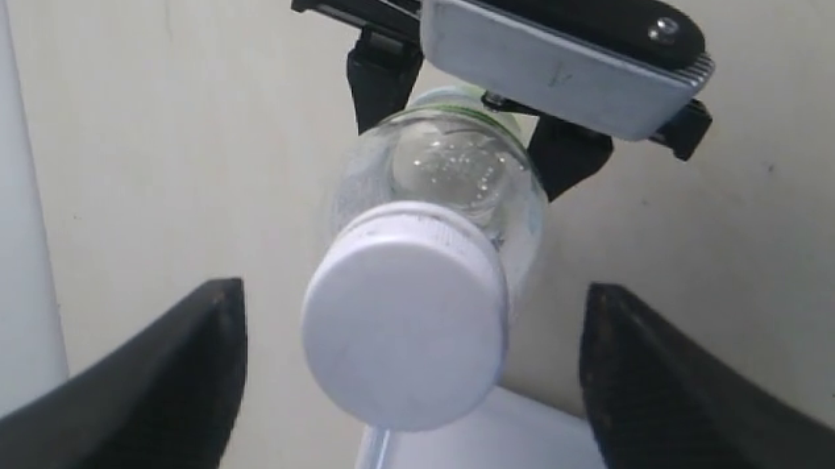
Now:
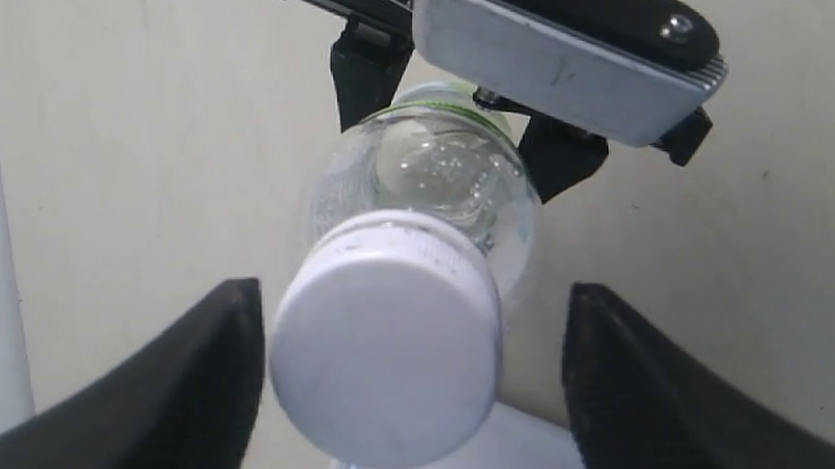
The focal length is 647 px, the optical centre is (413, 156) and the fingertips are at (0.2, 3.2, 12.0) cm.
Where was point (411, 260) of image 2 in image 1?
[424, 243]
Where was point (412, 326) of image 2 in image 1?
[427, 301]
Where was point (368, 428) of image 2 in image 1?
[389, 392]
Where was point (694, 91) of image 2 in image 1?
[682, 88]
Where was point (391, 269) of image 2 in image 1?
[407, 251]
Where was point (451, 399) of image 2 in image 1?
[461, 365]
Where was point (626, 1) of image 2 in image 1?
[616, 6]
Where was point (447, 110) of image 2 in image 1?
[457, 112]
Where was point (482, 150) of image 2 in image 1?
[489, 147]
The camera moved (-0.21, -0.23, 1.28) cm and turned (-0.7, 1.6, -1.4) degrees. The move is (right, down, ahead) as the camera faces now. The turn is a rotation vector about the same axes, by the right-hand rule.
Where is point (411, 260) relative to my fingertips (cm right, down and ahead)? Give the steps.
In image 1: (424, 243)
Lens distortion: small
With the camera's turn undone = (424, 243) rotated by (0.7, -1.6, 1.4) degrees = (404, 235)
Parallax in y = 235 - 260 = -25 px
Pixels from centre = 235 - 156 = 79 px
Depth = (focal length * move down - pixels from centre * move ahead) / parallax = (647 * (-0.23) - 79 * 1.28) / (-25) = (-148.81 - 101.12) / (-25) = -249.93 / (-25) = 10.0 cm
Right of the camera = (x - centre x) * depth / focal length = (411 - 413) * 10.0 / 647 = 0.0 cm
Down from the camera = (y - centre y) * depth / focal length = (260 - 156) * 10.0 / 647 = 1.6 cm
Offset = (right, down, depth) - fingertips = (0.0, 1.6, 10.0) - (0.2, 3.2, 12.0) = (-0.2, -1.6, -2.0) cm
Would the fingertips close on that exact spot? no
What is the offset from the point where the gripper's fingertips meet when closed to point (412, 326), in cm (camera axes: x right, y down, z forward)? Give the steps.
In image 1: (427, 301)
Lens distortion: small
With the camera's turn undone = (427, 301) rotated by (0.7, -1.6, 1.4) degrees = (405, 293)
Parallax in y = 293 - 326 = -33 px
Pixels from centre = 293 - 156 = 137 px
Depth = (focal length * move down - pixels from centre * move ahead) / parallax = (647 * (-0.23) - 137 * 1.28) / (-33) = (-148.81 - 175.36) / (-33) = -324.17 / (-33) = 9.8 cm
Right of the camera = (x - centre x) * depth / focal length = (412 - 413) * 9.8 / 647 = 0.0 cm
Down from the camera = (y - centre y) * depth / focal length = (326 - 156) * 9.8 / 647 = 2.6 cm
Offset = (right, down, depth) - fingertips = (0.0, 2.6, 9.8) - (0.2, 3.2, 12.0) = (-0.2, -0.6, -2.2) cm
Would the fingertips close on that exact spot? maybe
